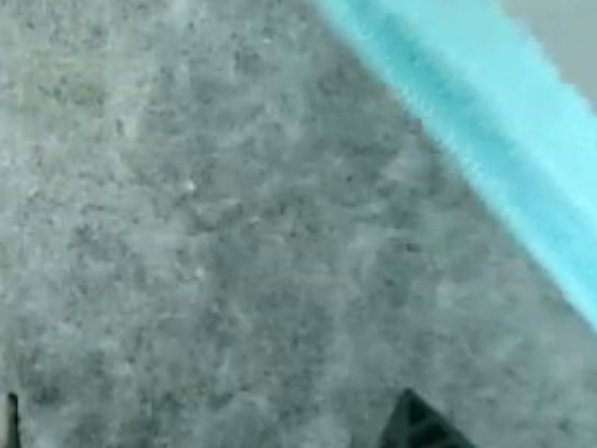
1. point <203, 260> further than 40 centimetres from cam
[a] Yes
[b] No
b
